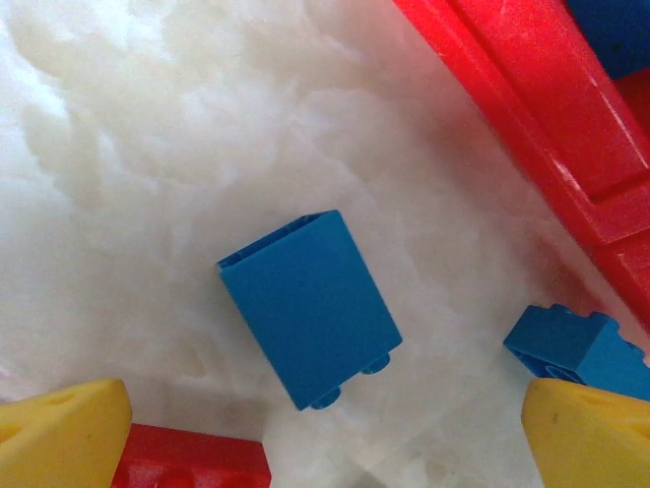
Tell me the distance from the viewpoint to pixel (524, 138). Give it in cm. 11.4 centimetres
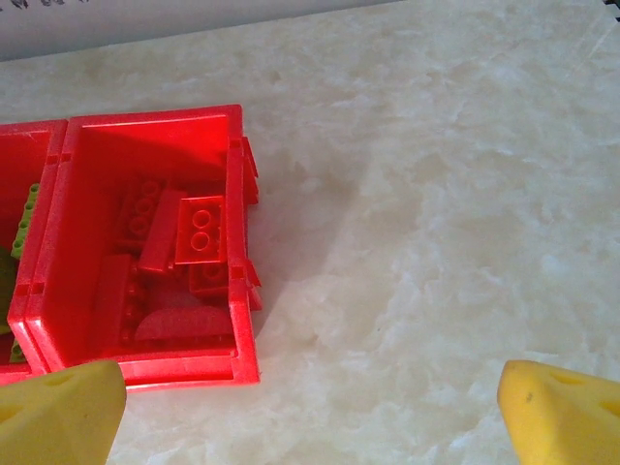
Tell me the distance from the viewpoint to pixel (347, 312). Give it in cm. 28.2 centimetres
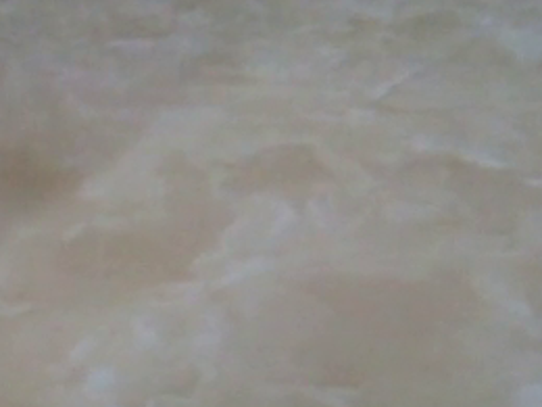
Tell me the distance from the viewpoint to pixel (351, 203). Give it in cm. 26.8 centimetres
